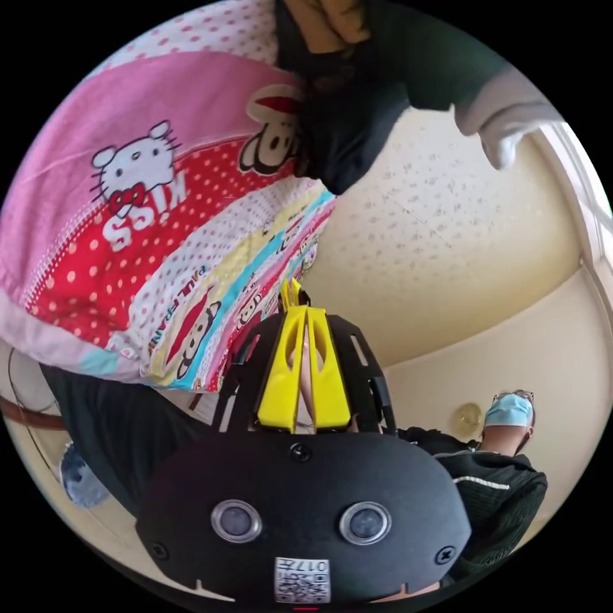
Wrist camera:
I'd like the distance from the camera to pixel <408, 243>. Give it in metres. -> 1.46 metres
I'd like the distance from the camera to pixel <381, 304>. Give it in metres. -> 2.22 metres
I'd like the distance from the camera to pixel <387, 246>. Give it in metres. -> 1.58 metres
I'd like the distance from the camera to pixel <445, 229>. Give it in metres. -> 1.19 metres
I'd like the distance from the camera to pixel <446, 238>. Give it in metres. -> 1.24 metres
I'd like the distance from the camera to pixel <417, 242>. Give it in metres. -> 1.41 metres
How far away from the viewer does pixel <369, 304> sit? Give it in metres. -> 2.30 metres
